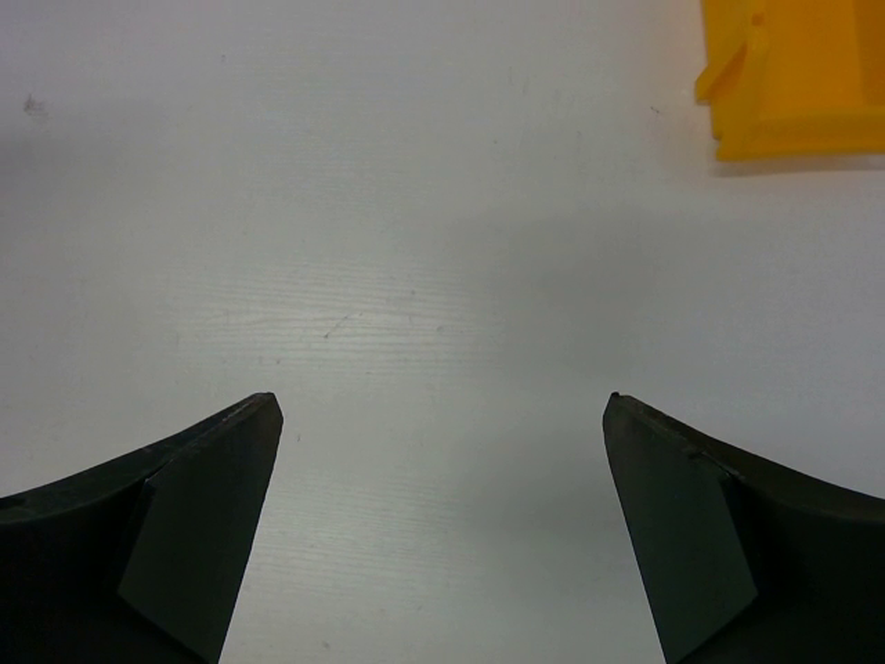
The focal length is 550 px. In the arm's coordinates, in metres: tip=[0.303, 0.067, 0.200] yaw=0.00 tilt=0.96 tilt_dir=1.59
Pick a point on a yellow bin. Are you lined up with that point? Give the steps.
Yellow bin: at (791, 83)
Where the gripper would land if it went straight down: (455, 396)
Offset right in the picture ~ 0.224 m
Offset up in the picture ~ 0.202 m
Picture right, in the arm's axes = (cos(yaw), sin(yaw)) = (cos(0.00), sin(0.00)) = (1.000, 0.000)
Picture up, in the arm's axes = (-sin(yaw), cos(yaw)) = (0.000, 1.000)
Move = offset right * picture right + offset up * picture up = 0.224 * (1.000, 0.000) + 0.202 * (0.000, 1.000) = (0.224, 0.202) m
Target = tip + move = (0.303, 0.067) + (0.224, 0.202) = (0.527, 0.269) m
Length of the move = sqrt(0.224**2 + 0.202**2) = 0.302 m
Lined up (within 0.02 m)? 0.302 >= 0.02, so no
